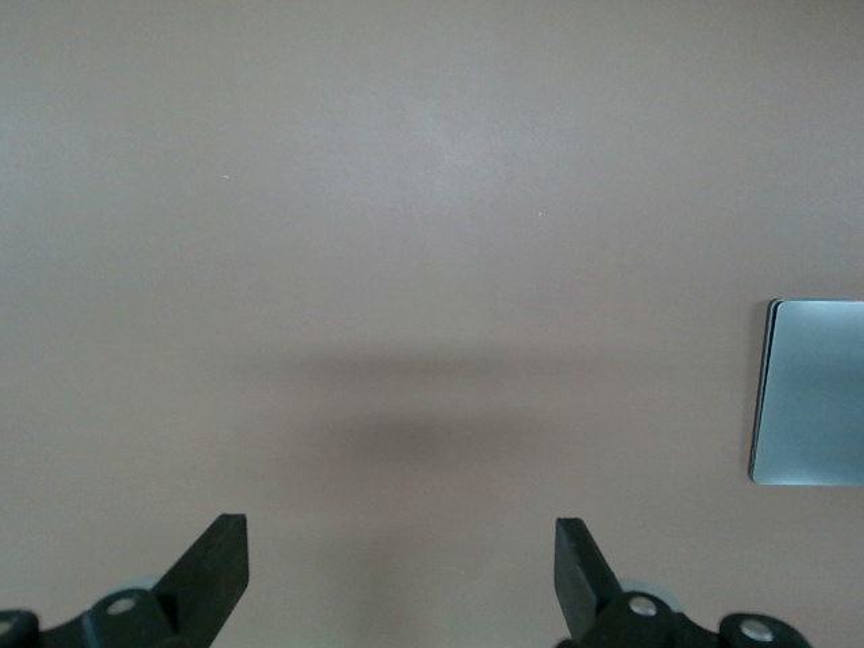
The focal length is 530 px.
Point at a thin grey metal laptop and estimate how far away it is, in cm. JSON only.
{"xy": [807, 435], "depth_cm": 57.5}
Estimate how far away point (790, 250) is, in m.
0.55
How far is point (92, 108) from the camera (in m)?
0.53
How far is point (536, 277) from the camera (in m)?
0.55
